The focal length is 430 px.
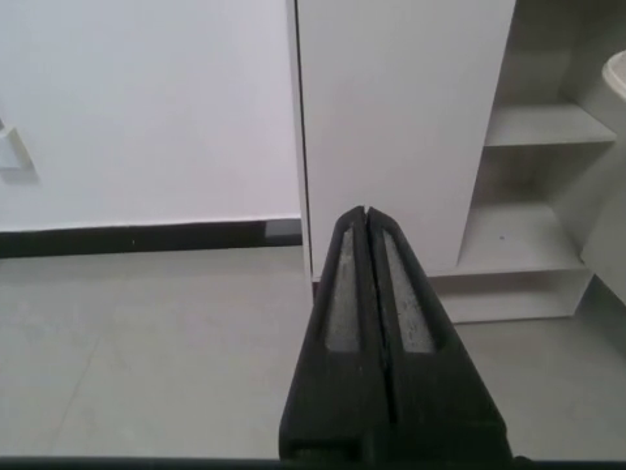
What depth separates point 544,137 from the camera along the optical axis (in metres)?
0.63

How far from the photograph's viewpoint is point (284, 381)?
2.233 feet

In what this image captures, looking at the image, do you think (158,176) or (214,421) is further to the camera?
(158,176)

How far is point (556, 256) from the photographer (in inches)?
28.18

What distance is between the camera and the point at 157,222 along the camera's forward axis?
90.7 cm

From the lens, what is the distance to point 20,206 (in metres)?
0.88

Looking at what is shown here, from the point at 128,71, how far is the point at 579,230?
82.9 cm

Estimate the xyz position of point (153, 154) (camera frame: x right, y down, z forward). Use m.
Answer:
(-0.309, -0.155, 0.823)

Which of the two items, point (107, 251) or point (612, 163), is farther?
point (107, 251)

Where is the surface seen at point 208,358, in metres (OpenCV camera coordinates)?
(-0.185, 0.216, 0.742)

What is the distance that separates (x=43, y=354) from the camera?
0.76 m

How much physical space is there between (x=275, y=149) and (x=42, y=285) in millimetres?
557

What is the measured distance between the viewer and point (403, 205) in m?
0.61

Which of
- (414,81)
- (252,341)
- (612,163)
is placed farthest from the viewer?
(252,341)

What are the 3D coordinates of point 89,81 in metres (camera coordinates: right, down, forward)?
(-0.390, -0.267, 0.745)

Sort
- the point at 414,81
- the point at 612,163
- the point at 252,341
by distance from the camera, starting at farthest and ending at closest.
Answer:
the point at 252,341 > the point at 612,163 > the point at 414,81

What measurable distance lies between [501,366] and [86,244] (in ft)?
2.84

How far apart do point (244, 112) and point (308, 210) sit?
0.936ft

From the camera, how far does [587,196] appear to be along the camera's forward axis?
2.246ft

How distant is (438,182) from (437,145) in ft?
0.19

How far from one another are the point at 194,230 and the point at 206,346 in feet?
0.87

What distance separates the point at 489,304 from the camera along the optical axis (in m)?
0.81

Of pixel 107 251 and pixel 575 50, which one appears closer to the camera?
pixel 575 50
